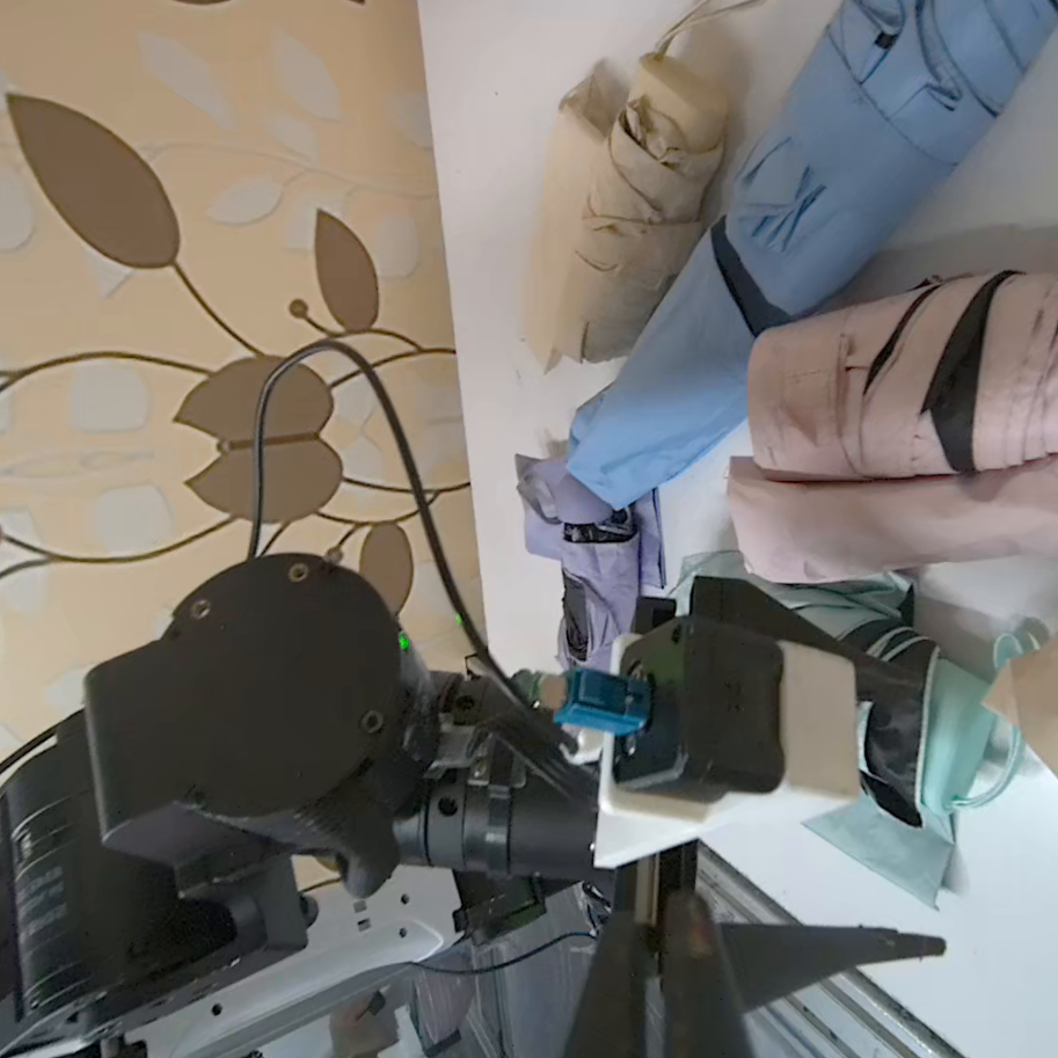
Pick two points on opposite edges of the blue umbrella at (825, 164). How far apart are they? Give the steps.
True span: about 6.1 cm
Endpoints: (770, 127), (905, 217)
Apparent span = sqrt((905 - 770)^2 + (217 - 127)^2) = 162 px
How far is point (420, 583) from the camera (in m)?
0.87
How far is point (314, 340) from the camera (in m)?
0.78
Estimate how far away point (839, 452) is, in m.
0.30
